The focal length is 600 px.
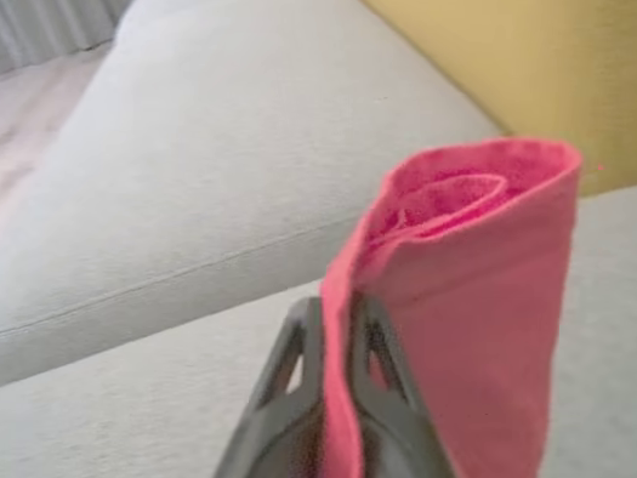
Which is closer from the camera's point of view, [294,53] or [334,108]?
[334,108]

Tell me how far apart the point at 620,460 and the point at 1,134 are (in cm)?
257.9

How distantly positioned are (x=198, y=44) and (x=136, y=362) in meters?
0.744

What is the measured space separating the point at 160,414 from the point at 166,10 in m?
1.359

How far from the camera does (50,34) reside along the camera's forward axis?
3.318m

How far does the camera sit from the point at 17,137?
7.440 ft

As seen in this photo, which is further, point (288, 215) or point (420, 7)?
point (420, 7)

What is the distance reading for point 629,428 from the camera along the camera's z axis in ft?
0.757

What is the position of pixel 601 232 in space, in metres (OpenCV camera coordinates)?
(0.168, -0.004, 0.353)

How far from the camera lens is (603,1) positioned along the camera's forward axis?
1.377 ft

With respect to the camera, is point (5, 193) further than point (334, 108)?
Yes

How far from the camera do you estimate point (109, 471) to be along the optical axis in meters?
0.281

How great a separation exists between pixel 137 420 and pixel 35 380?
0.402ft

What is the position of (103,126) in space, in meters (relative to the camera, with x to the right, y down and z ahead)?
(-0.279, -0.145, 0.788)

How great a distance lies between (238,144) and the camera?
60.9 cm

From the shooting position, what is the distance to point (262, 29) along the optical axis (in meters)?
0.976

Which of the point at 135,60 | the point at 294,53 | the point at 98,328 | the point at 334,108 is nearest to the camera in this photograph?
the point at 98,328

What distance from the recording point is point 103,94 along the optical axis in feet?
3.099

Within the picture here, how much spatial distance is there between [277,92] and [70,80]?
2.417 m

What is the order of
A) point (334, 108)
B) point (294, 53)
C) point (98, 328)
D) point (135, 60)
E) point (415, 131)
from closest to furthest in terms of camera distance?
point (98, 328) < point (415, 131) < point (334, 108) < point (294, 53) < point (135, 60)

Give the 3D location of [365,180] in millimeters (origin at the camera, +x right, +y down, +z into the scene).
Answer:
(41, -51, 521)

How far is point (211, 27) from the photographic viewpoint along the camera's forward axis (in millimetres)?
1079

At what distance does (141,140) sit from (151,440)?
47.3 cm
